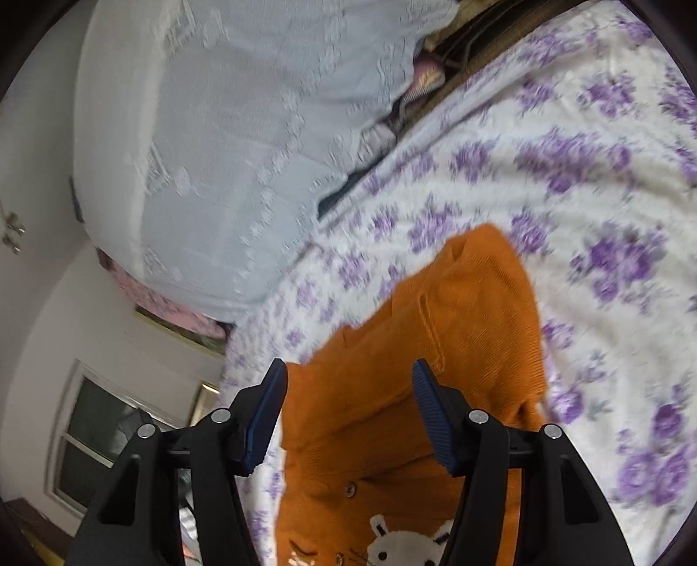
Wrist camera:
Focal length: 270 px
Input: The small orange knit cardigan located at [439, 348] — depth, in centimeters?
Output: ~16.3 centimeters
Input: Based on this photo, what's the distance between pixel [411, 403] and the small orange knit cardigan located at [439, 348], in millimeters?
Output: ~42 millimeters
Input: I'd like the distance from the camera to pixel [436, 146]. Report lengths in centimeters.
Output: ~25.0 centimeters
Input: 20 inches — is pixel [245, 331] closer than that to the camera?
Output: Nope
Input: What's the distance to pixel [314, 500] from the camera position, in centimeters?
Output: ~20.1 centimeters
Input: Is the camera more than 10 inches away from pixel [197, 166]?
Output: Yep
